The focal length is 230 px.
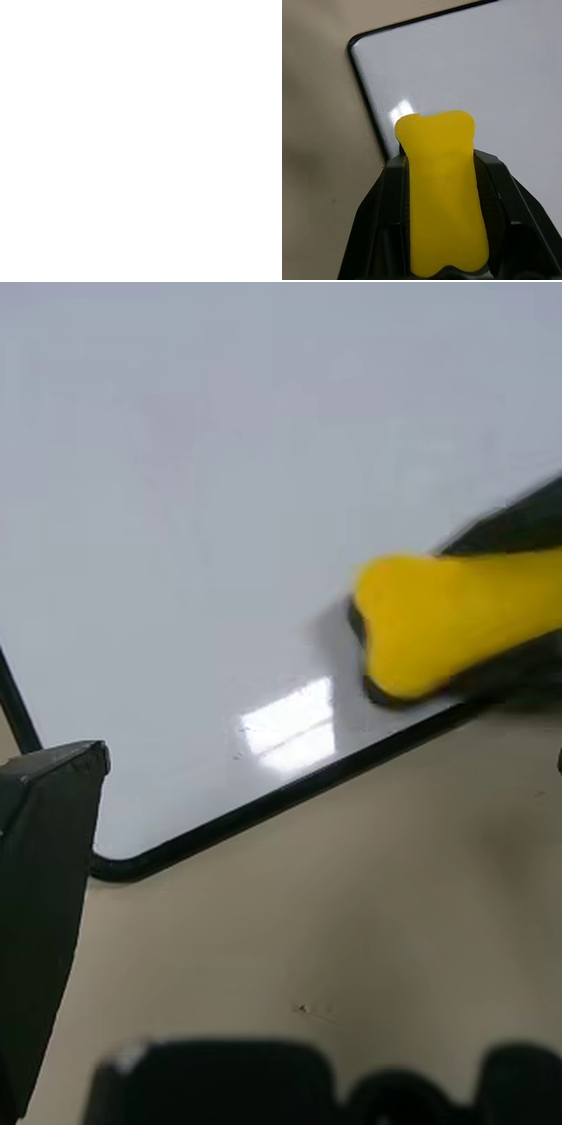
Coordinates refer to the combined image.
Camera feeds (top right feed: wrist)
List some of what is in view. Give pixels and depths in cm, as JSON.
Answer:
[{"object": "single yellow eraser", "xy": [442, 192], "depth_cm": 8.4}]

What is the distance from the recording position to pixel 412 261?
7.6 centimetres

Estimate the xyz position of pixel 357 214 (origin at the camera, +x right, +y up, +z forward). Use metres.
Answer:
(-0.018, -0.021, 0.065)

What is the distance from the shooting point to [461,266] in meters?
0.071

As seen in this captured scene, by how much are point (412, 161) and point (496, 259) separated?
4.5 centimetres

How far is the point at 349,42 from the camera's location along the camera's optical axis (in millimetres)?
126

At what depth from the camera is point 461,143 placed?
96mm

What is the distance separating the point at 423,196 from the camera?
0.281ft

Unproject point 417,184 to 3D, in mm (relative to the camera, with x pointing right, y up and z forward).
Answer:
(-2, -17, 88)

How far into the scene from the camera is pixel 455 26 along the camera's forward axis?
136mm

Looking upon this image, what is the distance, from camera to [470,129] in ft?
0.323

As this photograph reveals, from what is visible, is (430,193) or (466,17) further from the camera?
(466,17)

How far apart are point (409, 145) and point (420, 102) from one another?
0.030 m

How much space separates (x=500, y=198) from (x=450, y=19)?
0.114m

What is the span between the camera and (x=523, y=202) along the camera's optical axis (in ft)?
0.218

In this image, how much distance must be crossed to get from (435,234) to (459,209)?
0.039 feet

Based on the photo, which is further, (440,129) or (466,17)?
(466,17)

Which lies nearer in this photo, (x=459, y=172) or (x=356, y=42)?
(x=459, y=172)
